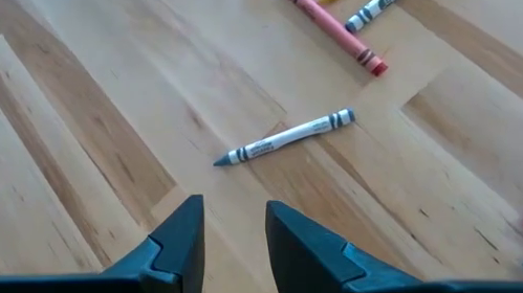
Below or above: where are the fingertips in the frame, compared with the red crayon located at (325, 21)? Below.
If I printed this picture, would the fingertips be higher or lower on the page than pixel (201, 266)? Higher.
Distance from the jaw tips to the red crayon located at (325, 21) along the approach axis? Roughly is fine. 5 in.
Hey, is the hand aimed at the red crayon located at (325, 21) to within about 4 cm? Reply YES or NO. NO.
